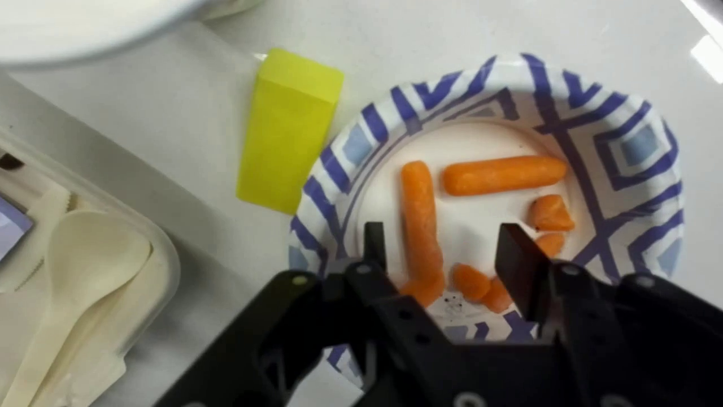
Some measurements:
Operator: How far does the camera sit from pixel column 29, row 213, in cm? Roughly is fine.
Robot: Relative to the camera, pixel column 29, row 213 sits at a depth of 17 centimetres.
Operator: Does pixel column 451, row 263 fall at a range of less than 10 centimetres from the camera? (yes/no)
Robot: No
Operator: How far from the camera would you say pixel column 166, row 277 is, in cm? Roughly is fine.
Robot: Pixel column 166, row 277 sits 16 centimetres from the camera.
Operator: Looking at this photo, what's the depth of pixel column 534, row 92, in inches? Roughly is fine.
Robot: From where the picture was taken, pixel column 534, row 92 is about 6 inches away.
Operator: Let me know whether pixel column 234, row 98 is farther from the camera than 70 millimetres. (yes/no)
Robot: Yes
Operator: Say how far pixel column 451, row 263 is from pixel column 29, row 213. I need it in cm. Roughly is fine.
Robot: Pixel column 29, row 213 lies at a distance from pixel column 451, row 263 of about 18 centimetres.
